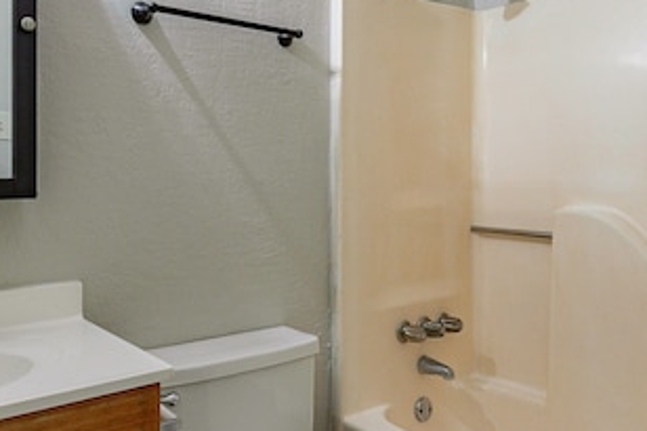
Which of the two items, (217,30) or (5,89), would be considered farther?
(217,30)

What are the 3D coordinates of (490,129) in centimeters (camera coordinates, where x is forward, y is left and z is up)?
(231, -62, 32)

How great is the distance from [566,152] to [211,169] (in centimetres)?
120

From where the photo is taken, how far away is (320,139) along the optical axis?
6.24 ft

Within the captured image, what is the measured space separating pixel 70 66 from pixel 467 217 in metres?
1.50

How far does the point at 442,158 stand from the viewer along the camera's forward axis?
2237 millimetres

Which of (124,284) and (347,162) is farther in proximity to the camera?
(347,162)

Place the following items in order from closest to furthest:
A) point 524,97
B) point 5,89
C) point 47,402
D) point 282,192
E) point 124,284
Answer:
point 47,402
point 5,89
point 124,284
point 282,192
point 524,97

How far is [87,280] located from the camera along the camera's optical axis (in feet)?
4.84

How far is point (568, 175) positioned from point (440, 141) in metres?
0.44

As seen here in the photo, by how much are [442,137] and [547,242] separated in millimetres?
514

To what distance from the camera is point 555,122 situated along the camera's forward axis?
2127 millimetres

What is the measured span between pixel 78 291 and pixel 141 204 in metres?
0.26

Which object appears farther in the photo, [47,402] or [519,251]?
[519,251]

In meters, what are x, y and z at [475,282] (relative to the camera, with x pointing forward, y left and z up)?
(2.34, -0.57, -0.25)

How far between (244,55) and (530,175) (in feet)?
3.61

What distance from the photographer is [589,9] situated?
2036 mm

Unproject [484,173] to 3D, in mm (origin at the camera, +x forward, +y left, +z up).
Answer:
(2330, -599, 160)

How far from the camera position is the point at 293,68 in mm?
1829

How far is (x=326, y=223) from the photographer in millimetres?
1940

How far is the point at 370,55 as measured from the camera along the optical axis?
6.50ft

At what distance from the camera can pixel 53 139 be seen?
140 cm

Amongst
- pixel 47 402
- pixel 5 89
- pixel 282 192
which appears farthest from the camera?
pixel 282 192
